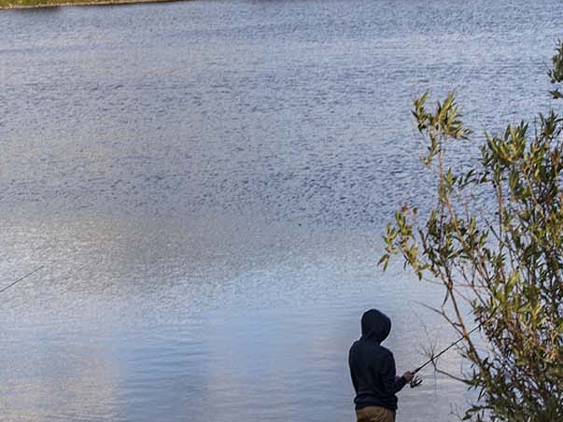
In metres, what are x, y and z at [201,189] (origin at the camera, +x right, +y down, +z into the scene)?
(-1.77, -0.49, 30.44)

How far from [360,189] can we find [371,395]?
18.1 metres

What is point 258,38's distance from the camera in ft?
247

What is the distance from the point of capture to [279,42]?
72.7 meters

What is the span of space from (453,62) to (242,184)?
30677mm

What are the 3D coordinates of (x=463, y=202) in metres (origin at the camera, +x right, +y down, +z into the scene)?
(1.28, -0.06, 9.62)

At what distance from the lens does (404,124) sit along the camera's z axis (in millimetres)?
39598

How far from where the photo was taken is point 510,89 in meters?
48.2

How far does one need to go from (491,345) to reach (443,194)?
5.80ft

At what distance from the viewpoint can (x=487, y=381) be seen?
8.28 m

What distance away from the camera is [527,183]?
8.45 metres

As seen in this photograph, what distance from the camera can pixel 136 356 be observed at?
17.2 metres

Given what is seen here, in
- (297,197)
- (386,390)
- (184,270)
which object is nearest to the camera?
(386,390)

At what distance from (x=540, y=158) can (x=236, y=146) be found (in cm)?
2862

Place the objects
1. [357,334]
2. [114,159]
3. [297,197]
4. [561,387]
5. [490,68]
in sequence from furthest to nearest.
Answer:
1. [490,68]
2. [114,159]
3. [297,197]
4. [357,334]
5. [561,387]

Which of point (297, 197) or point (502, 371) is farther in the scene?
point (297, 197)

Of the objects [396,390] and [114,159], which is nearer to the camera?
[396,390]

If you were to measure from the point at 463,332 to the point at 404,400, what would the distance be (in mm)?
7270

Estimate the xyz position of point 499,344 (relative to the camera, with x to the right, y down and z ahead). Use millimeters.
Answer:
(1337, 823, 8463)

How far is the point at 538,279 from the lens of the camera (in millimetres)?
8616

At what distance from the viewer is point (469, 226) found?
8644 mm

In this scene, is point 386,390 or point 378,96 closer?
point 386,390

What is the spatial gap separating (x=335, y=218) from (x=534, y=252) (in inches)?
692
